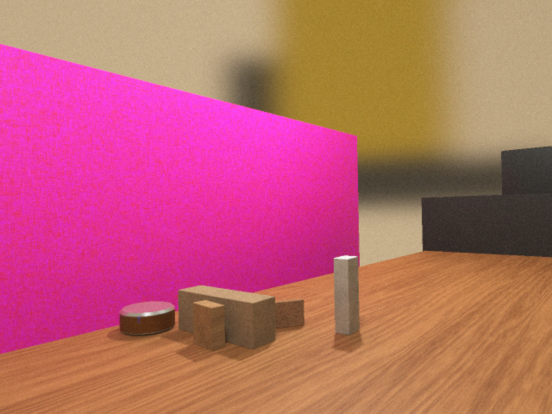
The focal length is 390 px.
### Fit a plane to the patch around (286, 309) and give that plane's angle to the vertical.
About 0 degrees.

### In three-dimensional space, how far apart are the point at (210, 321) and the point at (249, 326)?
About 2.1 inches.

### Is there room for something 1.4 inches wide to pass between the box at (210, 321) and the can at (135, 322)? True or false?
True.

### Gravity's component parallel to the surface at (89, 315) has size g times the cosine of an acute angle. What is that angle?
About 0 degrees.

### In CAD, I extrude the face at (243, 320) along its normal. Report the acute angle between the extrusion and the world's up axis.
About 90 degrees.

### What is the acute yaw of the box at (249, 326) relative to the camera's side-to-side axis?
About 38 degrees.

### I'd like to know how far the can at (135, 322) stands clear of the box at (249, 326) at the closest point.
About 0.4 inches.

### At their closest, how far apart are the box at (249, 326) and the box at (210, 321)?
About 0.4 inches.

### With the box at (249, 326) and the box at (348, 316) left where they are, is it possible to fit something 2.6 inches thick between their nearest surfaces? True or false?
True.

